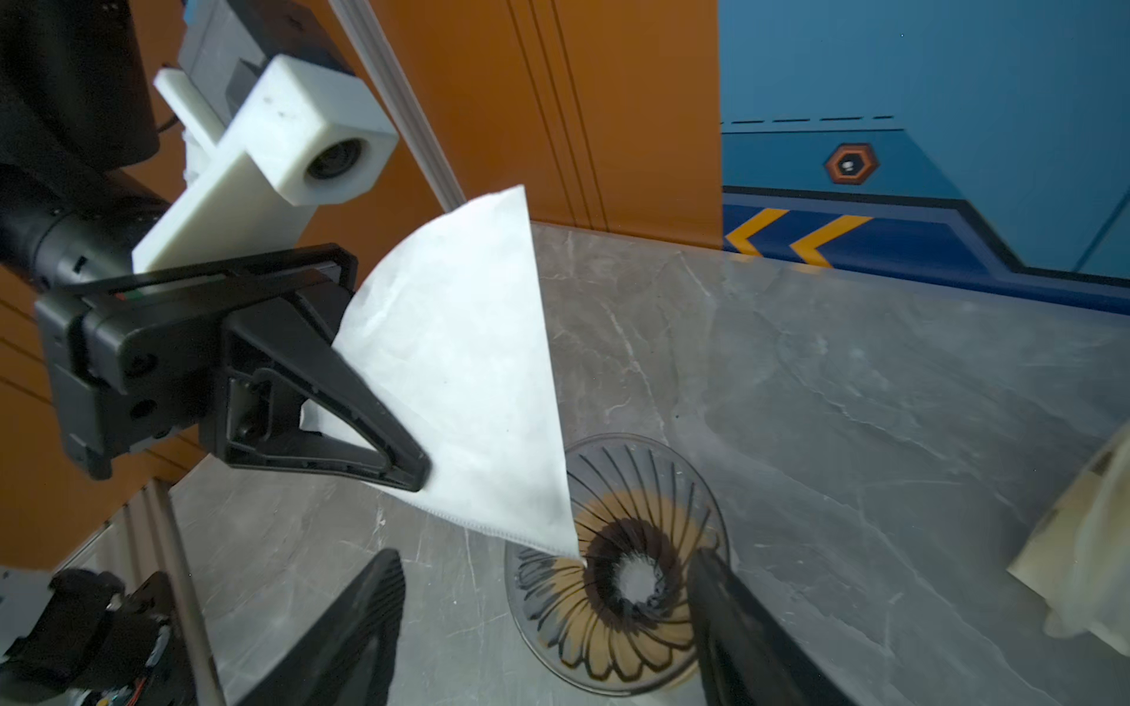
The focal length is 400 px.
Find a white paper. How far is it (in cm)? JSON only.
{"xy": [441, 334], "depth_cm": 12.6}
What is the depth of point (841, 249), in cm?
47.8
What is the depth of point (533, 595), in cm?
20.0
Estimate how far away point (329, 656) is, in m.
0.062
